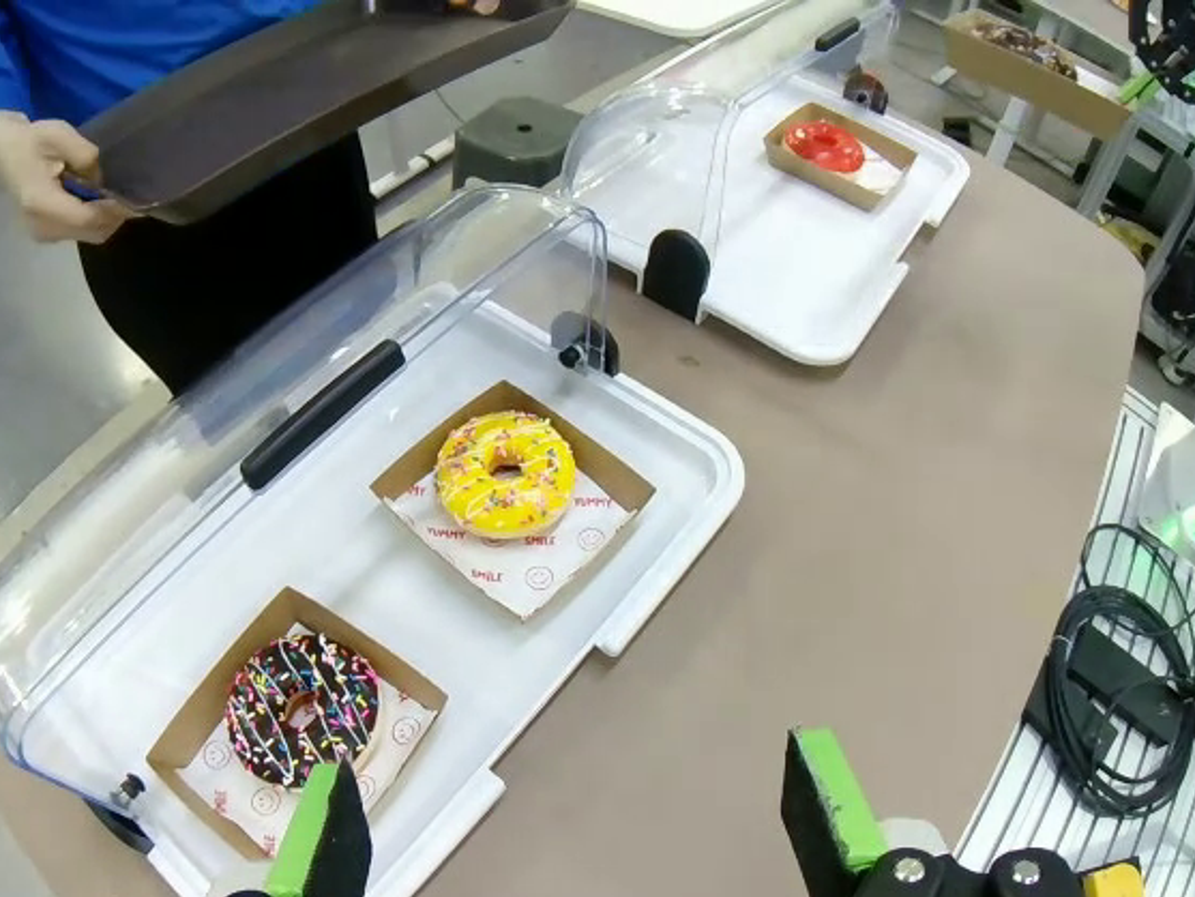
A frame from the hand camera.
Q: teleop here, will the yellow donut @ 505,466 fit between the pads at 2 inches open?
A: No.
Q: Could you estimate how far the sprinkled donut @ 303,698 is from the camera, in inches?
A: The depth of the sprinkled donut @ 303,698 is 17 inches.
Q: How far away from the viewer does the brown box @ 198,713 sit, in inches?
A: Measured from the camera, the brown box @ 198,713 is 17 inches away.
